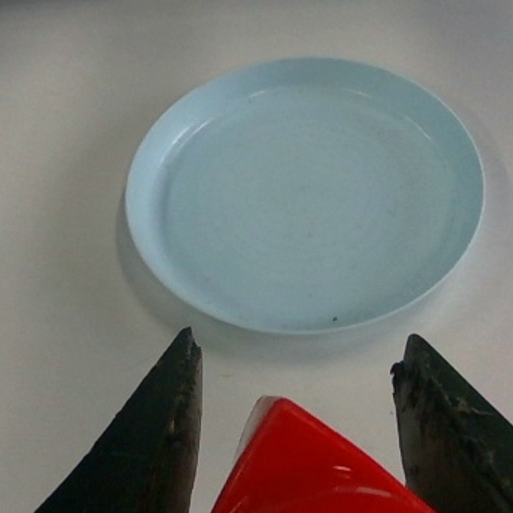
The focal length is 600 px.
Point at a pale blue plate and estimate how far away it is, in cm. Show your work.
Position in the image: (303, 194)
Edges: (126, 195), (482, 195)
Size in pixels = 482 - 126 = 356 px
Physical size ~ 18.5 cm
Distance = focal length * physical size / size in pixels = 600 * 18.5 / 356 = 31.2 cm
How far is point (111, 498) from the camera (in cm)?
6.4
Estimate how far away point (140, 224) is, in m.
0.317
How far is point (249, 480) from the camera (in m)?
0.075
